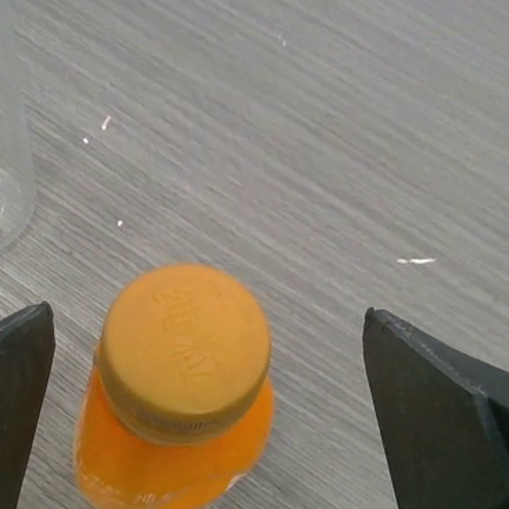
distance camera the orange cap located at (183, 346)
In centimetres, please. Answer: 11.3 cm.
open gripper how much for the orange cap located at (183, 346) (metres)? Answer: 0.036 m.
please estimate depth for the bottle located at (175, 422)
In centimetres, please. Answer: 11.0 cm.
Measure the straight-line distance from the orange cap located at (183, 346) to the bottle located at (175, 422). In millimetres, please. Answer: 15 mm.
